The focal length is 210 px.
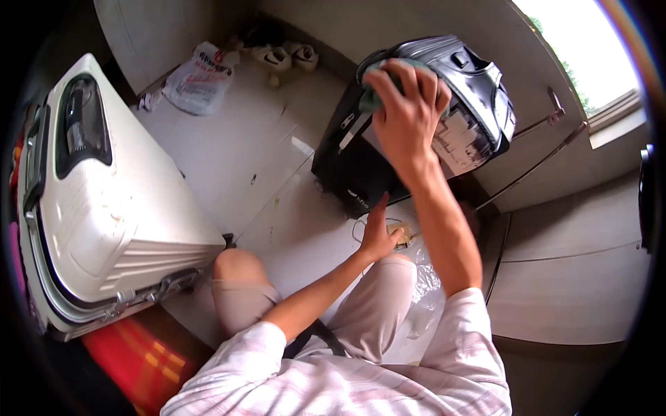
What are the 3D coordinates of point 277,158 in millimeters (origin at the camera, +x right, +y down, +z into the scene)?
(-226, -171, 842)

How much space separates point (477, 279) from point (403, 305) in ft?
0.825

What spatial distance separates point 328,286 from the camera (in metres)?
0.402

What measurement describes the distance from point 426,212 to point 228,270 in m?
0.355

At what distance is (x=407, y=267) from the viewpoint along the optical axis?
1.536ft

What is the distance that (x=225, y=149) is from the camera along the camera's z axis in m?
0.776

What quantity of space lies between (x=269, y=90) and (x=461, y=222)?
0.959 meters

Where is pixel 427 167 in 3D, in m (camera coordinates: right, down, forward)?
(0.122, -0.043, 0.253)

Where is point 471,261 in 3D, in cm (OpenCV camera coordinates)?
(20.9, 9.2, 26.1)

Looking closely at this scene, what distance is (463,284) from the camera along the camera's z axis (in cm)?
26.8

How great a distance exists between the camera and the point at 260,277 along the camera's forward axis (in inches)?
15.26

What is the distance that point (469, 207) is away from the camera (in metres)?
0.926

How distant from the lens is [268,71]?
34.41 inches

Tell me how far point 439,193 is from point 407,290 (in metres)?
0.314

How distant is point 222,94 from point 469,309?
1.129 metres

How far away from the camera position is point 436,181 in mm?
259

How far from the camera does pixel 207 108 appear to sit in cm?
76.9
